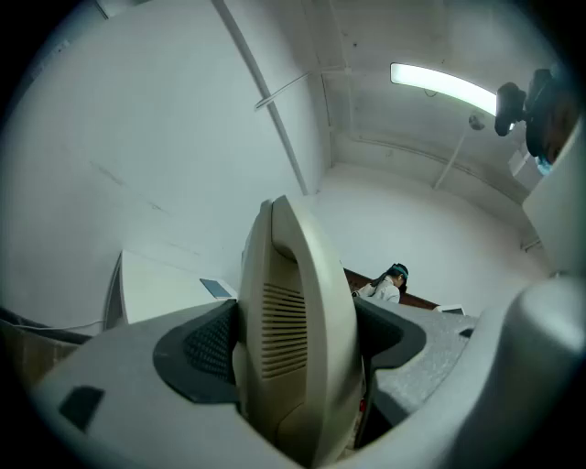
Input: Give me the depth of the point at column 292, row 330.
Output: 91 millimeters
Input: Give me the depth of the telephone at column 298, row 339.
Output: 89 millimeters
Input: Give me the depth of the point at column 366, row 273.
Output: 1504 millimeters
